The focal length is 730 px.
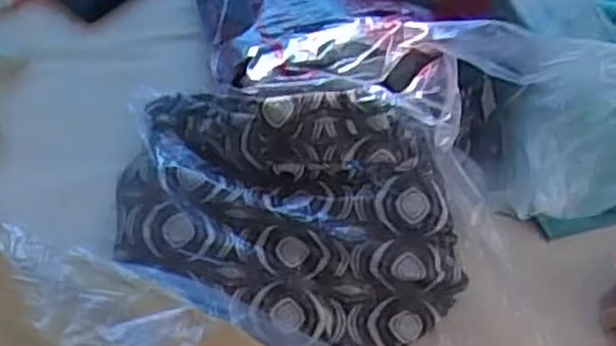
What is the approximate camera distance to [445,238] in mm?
598

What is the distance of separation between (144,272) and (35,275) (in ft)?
0.268

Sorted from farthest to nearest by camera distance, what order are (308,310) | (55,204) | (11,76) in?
(11,76) → (55,204) → (308,310)

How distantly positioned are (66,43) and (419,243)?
446 millimetres

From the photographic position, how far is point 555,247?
658 mm

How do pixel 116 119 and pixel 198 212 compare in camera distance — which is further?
pixel 116 119

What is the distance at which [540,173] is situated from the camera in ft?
2.000

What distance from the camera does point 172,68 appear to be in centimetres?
76.6

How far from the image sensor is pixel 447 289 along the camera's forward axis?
0.591 metres

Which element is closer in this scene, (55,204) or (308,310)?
(308,310)

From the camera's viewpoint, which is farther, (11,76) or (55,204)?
(11,76)

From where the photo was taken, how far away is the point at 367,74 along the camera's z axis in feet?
2.021

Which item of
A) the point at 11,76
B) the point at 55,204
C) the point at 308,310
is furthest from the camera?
the point at 11,76

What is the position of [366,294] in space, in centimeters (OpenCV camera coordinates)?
(4.7, 9.9, 59.3)

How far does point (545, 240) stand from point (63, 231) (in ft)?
1.416

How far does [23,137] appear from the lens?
706 mm

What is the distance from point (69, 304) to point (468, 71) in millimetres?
373

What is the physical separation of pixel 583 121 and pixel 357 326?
0.795 feet

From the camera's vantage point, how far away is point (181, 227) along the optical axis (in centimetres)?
60.8

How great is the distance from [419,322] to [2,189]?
0.396 metres

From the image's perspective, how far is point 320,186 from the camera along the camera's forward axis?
0.615 metres

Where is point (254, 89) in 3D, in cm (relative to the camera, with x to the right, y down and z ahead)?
(-4.6, -7.2, 63.1)

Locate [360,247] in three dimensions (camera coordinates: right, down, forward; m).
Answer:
(0.042, 0.060, 0.591)
